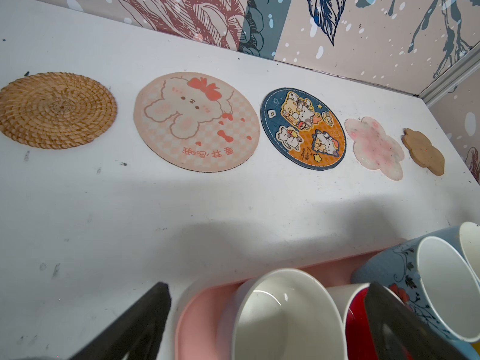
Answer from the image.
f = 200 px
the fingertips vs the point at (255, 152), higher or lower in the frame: Lower
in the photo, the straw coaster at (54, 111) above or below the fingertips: Above
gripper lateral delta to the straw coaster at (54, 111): Left: 0.24 m
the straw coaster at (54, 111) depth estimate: 0.23 m
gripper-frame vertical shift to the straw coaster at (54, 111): Up: 0.04 m
